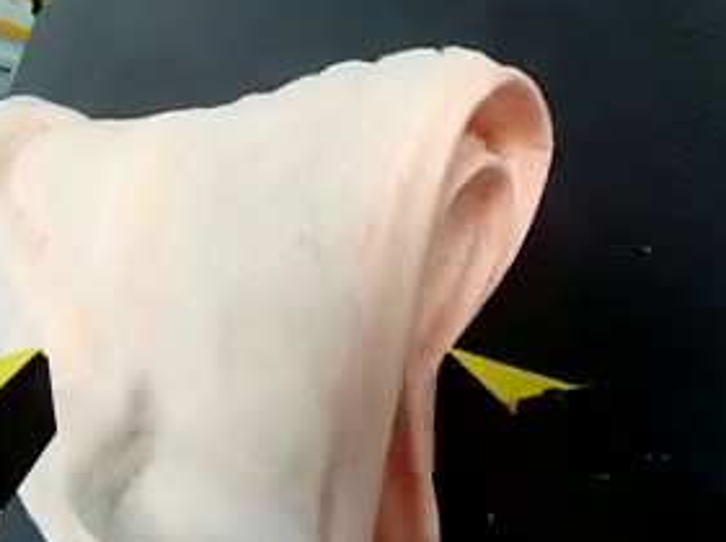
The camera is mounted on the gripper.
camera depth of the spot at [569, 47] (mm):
103
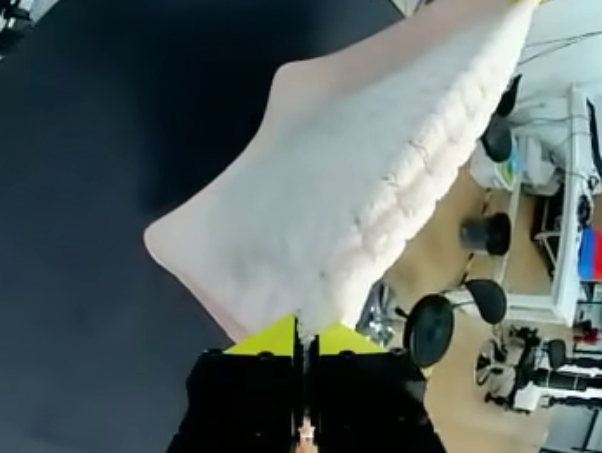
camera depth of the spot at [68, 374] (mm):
363
